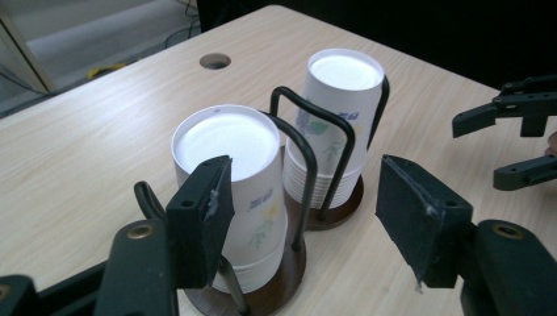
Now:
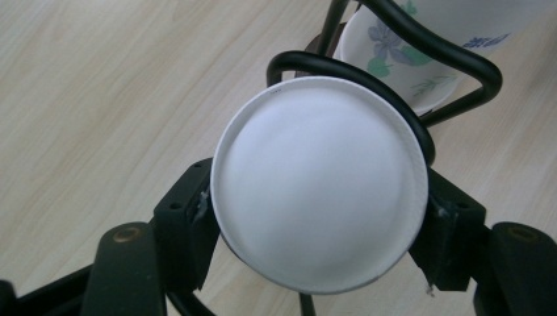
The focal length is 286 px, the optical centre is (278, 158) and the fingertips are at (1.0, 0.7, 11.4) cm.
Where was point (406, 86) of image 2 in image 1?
[320, 151]
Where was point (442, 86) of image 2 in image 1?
[339, 151]
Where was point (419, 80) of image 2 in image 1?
[326, 146]
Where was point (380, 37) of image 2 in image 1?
[300, 121]
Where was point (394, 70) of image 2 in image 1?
[310, 140]
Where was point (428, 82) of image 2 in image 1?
[331, 147]
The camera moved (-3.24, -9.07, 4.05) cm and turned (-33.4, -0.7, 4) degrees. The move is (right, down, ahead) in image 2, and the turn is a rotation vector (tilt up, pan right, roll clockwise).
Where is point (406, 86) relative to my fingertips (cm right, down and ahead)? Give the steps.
In image 1: (320, 151)
Lens distortion: small
With the camera's turn undone = (320, 151) rotated by (33.4, 0.7, -4) degrees = (326, -45)
Disparity in y = -45 - 86 = -131 px
Pixels from centre = -45 - 158 = -203 px
Depth = (focal length * move down - pixels from centre * move ahead) / disparity = (286 * (-9.07) - (-203) * 4.05) / (-131) = (-2594.02 - (-822.15)) / (-131) = -1771.87 / (-131) = 13.5 cm
Right of the camera = (x - centre x) * depth / focal length = (406 - 278) * 13.5 / 286 = 6.0 cm
Down from the camera = (y - centre y) * depth / focal length = (86 - 158) * 13.5 / 286 = -3.4 cm
Offset = (right, down, depth) - fingertips = (6.0, -3.4, 13.5) - (1.0, 0.7, 11.4) = (5.0, -4.1, 2.1) cm
Between the fingers? no
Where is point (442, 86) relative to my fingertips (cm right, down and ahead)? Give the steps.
In image 1: (339, 151)
Lens distortion: small
With the camera's turn undone = (339, 151) rotated by (33.4, 0.7, -4) degrees = (349, -47)
Disparity in y = -47 - 86 = -133 px
Pixels from centre = -47 - 158 = -205 px
Depth = (focal length * move down - pixels from centre * move ahead) / disparity = (286 * (-9.07) - (-205) * 4.05) / (-133) = (-2594.02 - (-830.25)) / (-133) = -1763.77 / (-133) = 13.3 cm
Right of the camera = (x - centre x) * depth / focal length = (442 - 278) * 13.3 / 286 = 7.6 cm
Down from the camera = (y - centre y) * depth / focal length = (86 - 158) * 13.3 / 286 = -3.3 cm
Offset = (right, down, depth) - fingertips = (7.6, -3.3, 13.3) - (1.0, 0.7, 11.4) = (6.6, -4.0, 1.9) cm
Between the fingers? no
